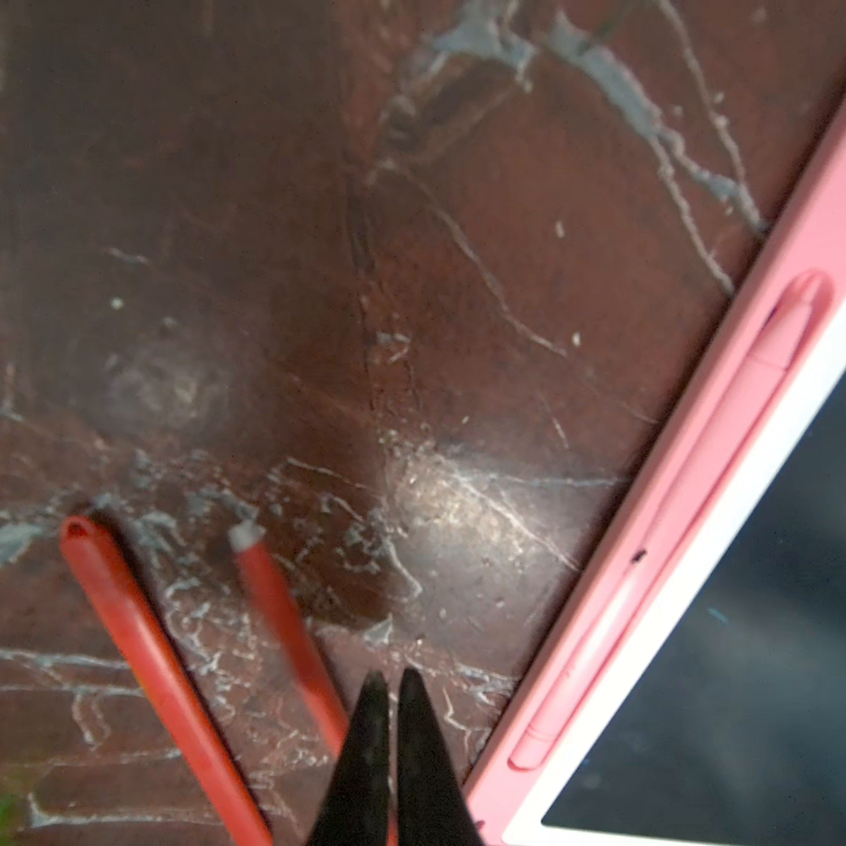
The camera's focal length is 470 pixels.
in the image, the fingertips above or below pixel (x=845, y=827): above
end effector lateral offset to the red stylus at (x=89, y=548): 6 centimeters left
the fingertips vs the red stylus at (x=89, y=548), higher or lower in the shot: lower
